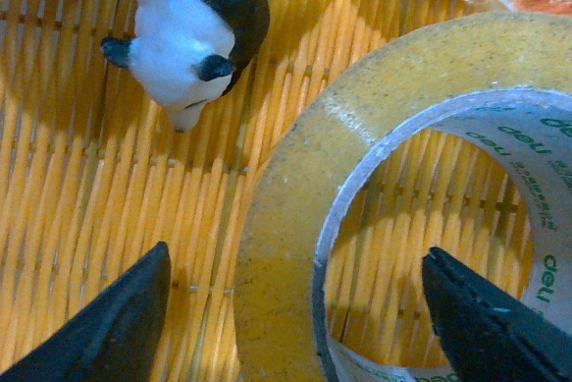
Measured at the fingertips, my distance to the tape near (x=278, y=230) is 31 millimeters.
